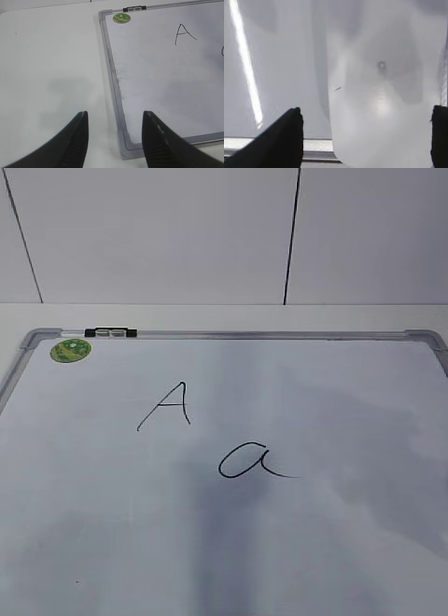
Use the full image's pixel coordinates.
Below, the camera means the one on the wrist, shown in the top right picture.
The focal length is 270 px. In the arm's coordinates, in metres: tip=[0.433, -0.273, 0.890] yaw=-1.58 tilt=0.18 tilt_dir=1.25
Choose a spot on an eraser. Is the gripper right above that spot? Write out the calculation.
Eraser: pixel (386, 56)
Going straight down, the gripper lands at: (372, 97)
Error right in the image ≈ 0.007 m
Error up in the image ≈ 0.023 m
Image right, in the arm's axes = (cos(yaw), sin(yaw)) = (cos(-1.58), sin(-1.58)) = (-0.009, -1.000)
Image up, in the arm's axes = (-sin(yaw), cos(yaw)) = (1.000, -0.009)
Move = error right × image right + error up × image up = 0.007 × (-0.009, -1.000) + 0.023 × (1.000, -0.009) = (0.023, -0.007) m
Target = tip + move = (0.433, -0.273) + (0.023, -0.007) = (0.456, -0.280) m
Length of the move = √(0.023² + (-0.007)²) = 0.024 m
Lined up (within 0.02 m)? 0.024 ≥ 0.02, so no
